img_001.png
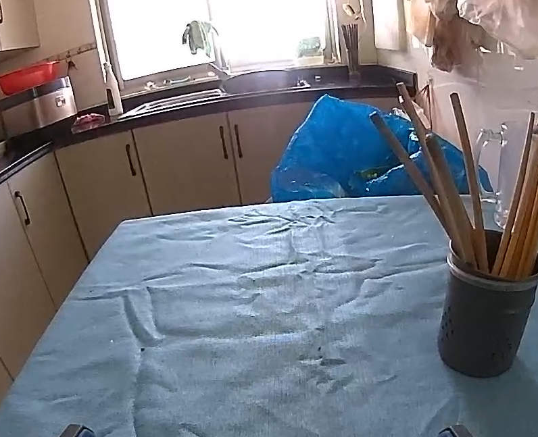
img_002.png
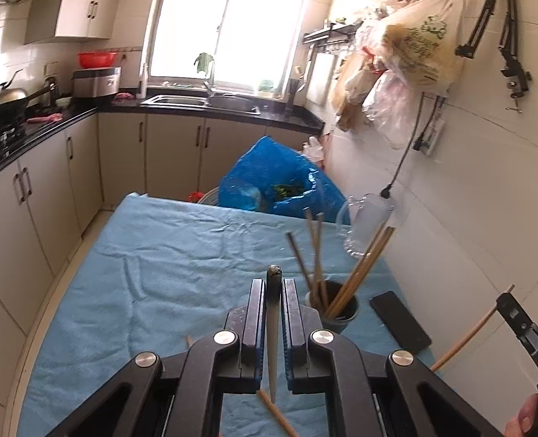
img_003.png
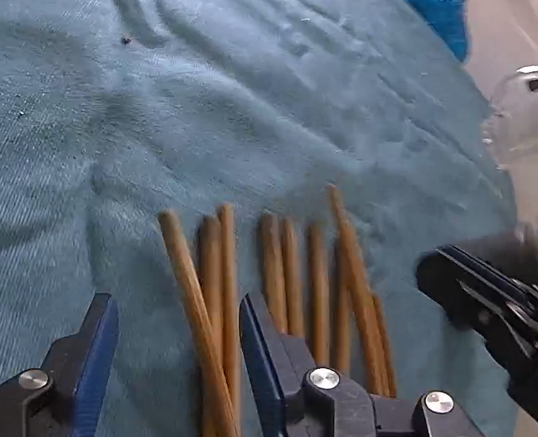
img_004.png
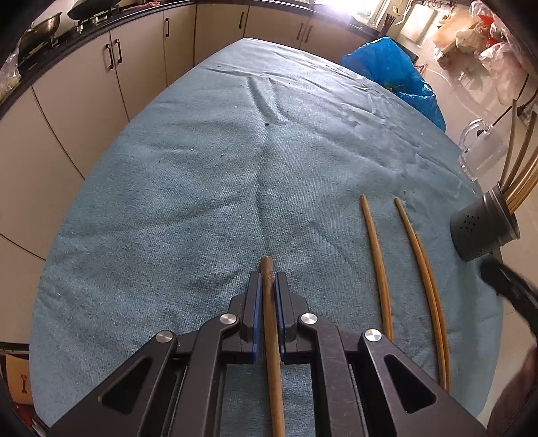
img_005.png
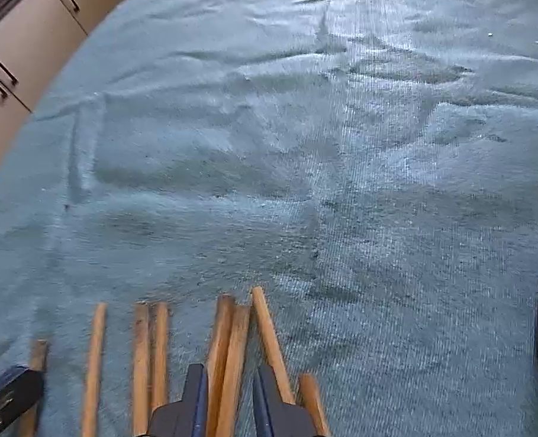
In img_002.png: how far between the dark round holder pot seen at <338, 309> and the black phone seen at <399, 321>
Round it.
8 inches
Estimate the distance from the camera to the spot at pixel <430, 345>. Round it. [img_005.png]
5 inches
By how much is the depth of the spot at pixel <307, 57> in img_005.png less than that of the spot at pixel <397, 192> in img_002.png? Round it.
21 inches
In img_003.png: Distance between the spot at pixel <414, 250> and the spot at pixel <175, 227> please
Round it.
7 inches
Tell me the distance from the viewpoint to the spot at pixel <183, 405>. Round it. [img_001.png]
12 inches
